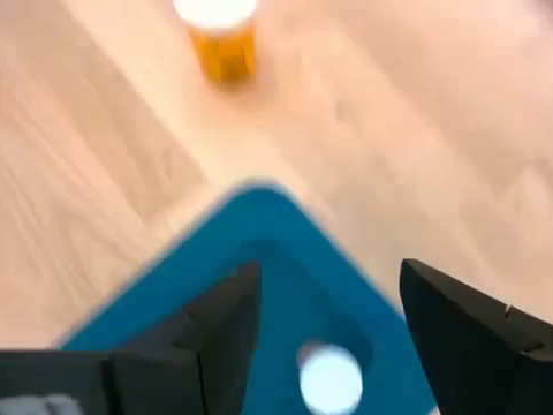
(1) Which has the larger distance to the camera, pixel (239, 368) or pixel (429, 84)?
Solution: pixel (429, 84)
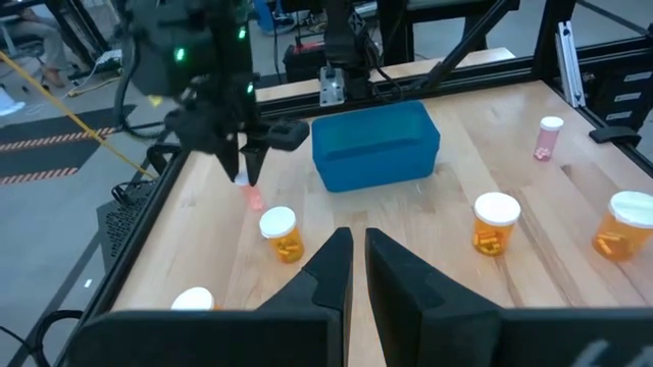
(2) Which has the larger distance to the camera, pixel (327, 151) or pixel (55, 165)?
Solution: pixel (55, 165)
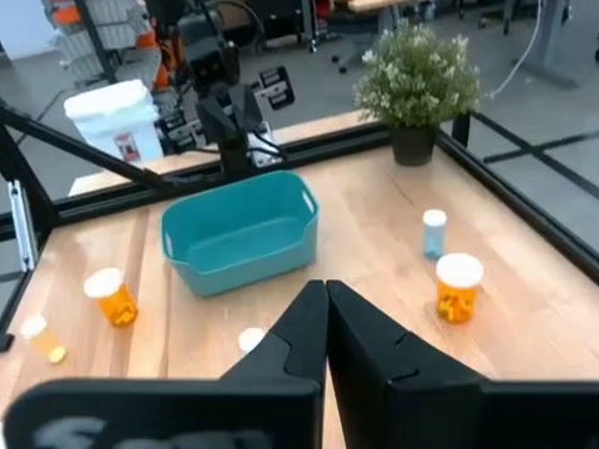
(3) Which has the larger distance to the camera, pixel (401, 31) or pixel (116, 186)?
Solution: pixel (116, 186)
